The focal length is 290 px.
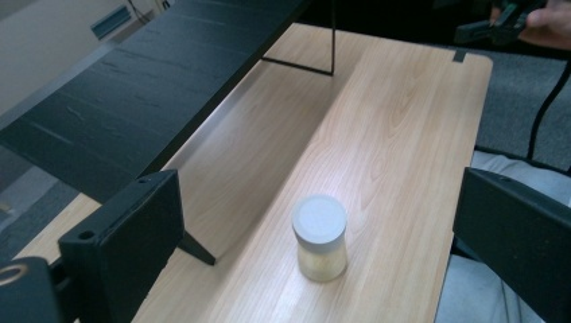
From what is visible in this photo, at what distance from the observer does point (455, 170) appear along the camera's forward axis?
1.504 ft

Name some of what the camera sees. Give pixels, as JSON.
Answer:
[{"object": "jar", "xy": [321, 237]}]
